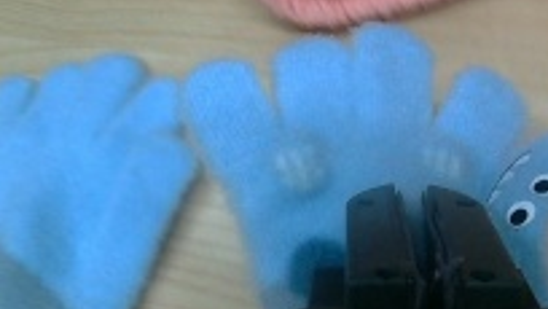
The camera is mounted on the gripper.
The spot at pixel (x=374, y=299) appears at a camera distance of 7.5cm.
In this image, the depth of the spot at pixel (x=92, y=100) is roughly 20.4cm.
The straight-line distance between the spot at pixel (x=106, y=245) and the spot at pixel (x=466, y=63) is 12.5cm.
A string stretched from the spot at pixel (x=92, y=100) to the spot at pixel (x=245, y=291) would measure 8.5cm.
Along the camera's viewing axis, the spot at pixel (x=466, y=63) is 18.8cm out.
